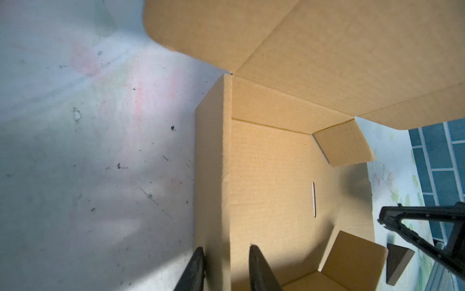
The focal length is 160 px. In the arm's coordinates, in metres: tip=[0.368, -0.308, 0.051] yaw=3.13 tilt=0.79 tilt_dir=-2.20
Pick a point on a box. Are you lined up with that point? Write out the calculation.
Box: pixel (327, 62)
Where the gripper would land if it went straight down: (204, 232)
Gap right in the image ≈ 0.017 m
Gap up in the image ≈ 0.082 m
Image right, in the arm's axes = (cos(yaw), sin(yaw)) = (cos(3.13), sin(3.13)) = (-1.000, 0.012)
Image up, in the arm's axes = (-sin(yaw), cos(yaw)) = (-0.012, -1.000)
Move = gap right * image right + gap up * image up = 0.017 * (-1.000, 0.012) + 0.082 * (-0.012, -1.000) = (-0.018, -0.082) m
Goal = tip + move = (0.368, -0.308) + (-0.018, -0.082) = (0.350, -0.390) m
Length of the move = sqrt((-0.018)^2 + (-0.082)^2) = 0.084 m
Lined up (within 0.02 m)? 0.084 >= 0.02, so no
